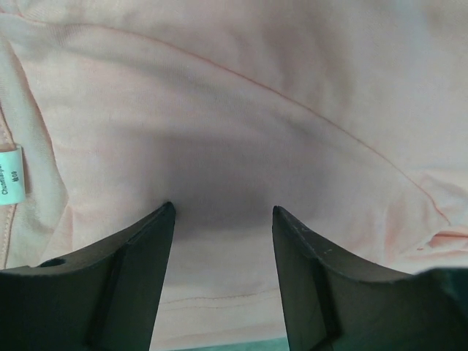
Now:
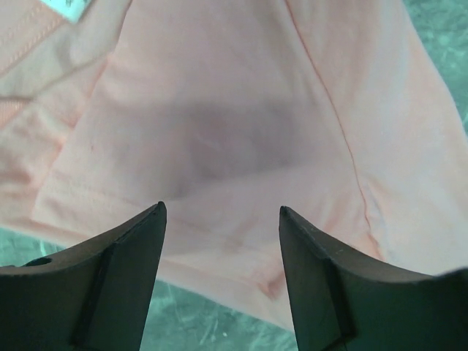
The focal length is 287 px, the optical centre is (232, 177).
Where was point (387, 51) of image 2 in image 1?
out of view
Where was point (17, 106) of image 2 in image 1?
out of view
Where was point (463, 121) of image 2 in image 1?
out of view
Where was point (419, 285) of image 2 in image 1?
on the gripper
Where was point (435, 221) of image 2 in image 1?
out of view
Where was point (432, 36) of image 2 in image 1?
out of view
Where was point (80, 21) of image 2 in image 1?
out of view
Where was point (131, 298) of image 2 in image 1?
on the gripper
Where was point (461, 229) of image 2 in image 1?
out of view
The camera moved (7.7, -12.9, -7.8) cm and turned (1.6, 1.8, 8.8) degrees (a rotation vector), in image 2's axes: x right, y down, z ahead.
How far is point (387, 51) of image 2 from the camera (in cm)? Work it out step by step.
Same point in image 1: out of view, so can't triangulate
Depth by eye ≈ 18.4 cm
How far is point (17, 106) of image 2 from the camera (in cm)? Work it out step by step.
Same point in image 1: out of view, so can't triangulate
Depth by eye ≈ 14.3 cm
